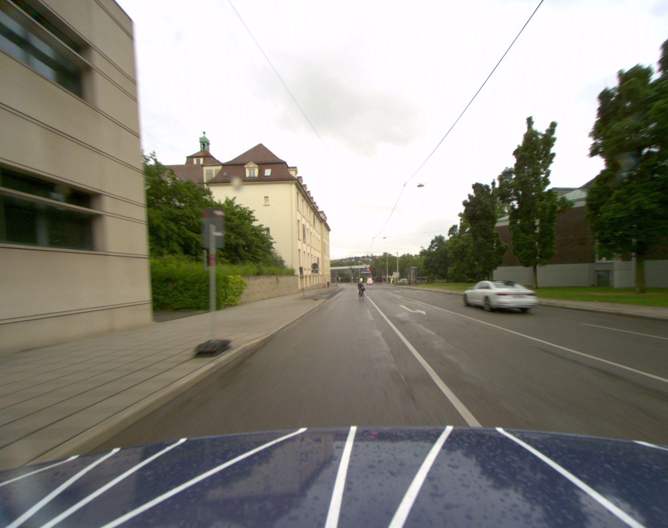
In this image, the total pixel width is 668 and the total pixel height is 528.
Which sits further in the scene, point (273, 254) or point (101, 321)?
point (273, 254)

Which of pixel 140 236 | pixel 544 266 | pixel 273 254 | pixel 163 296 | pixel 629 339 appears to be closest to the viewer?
pixel 629 339

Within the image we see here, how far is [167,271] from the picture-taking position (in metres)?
16.9

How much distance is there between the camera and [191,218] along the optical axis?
23072 millimetres

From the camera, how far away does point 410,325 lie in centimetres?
1019

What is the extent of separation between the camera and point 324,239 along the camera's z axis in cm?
7734

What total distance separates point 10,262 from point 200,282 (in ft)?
33.1

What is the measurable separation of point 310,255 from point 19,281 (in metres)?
50.1

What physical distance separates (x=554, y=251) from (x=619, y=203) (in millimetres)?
12276

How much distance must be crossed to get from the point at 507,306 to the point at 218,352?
1078 centimetres

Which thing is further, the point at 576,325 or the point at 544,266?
the point at 544,266

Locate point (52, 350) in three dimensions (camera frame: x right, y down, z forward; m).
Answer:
(-6.84, 2.15, 7.34)

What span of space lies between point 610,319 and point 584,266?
2444cm

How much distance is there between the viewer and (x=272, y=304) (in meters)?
20.9

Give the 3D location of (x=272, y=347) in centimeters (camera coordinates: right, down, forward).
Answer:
(-162, 223, 757)

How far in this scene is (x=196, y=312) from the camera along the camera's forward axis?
55.1 ft

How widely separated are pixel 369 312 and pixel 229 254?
16631 mm

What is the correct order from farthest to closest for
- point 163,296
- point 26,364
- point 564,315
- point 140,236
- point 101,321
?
point 163,296 > point 564,315 > point 140,236 > point 101,321 > point 26,364

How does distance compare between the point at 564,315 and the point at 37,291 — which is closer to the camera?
the point at 37,291

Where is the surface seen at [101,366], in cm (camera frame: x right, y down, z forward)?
(-460, 205, 587)

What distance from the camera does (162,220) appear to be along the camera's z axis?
64.8ft

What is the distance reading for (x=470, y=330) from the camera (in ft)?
29.3

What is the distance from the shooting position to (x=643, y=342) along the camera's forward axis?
673 cm
